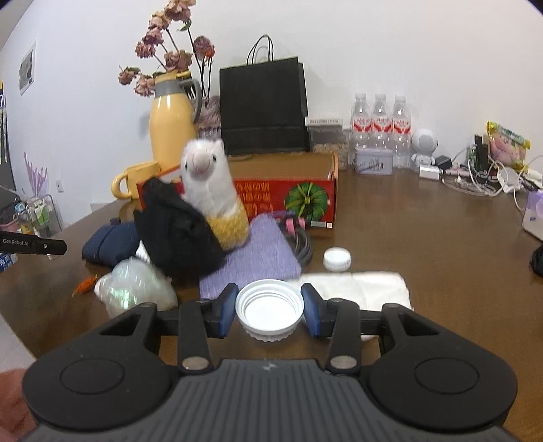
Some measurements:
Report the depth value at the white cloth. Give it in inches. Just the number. 8.2
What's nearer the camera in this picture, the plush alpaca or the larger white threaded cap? larger white threaded cap
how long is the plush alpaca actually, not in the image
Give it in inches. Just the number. 4.7
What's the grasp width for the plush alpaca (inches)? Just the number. 1.9
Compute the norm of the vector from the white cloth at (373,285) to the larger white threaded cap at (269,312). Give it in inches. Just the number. 5.0
